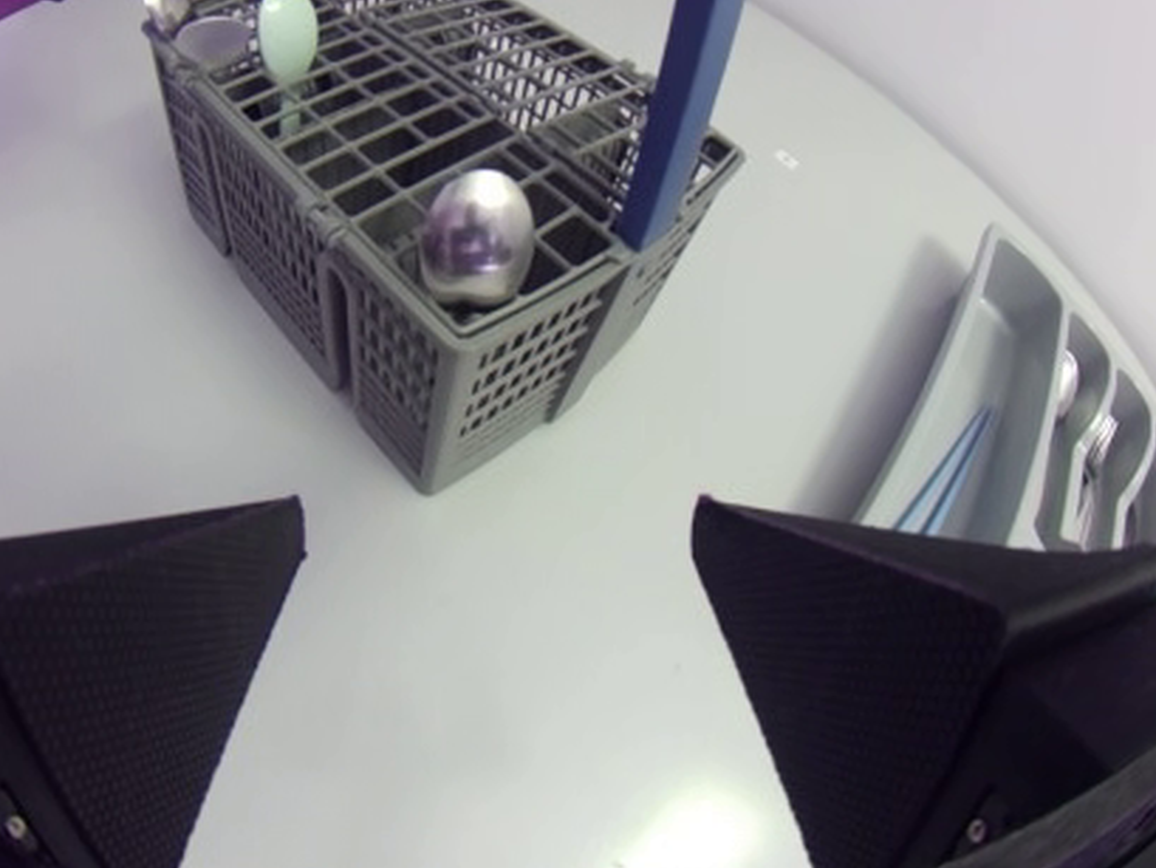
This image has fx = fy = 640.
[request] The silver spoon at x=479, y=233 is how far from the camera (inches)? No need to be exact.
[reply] Roughly 6 in from the viewpoint.
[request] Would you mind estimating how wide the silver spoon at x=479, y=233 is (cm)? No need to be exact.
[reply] Roughly 3 cm.
